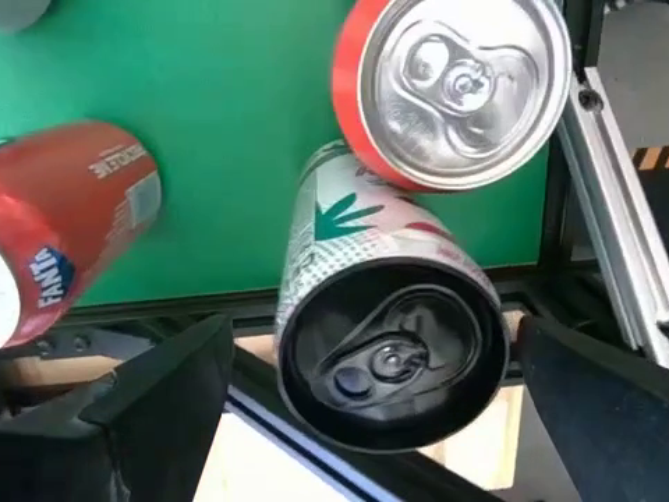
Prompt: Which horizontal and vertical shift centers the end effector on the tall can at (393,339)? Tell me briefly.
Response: Just 0.4 centimeters right and 0.4 centimeters down.

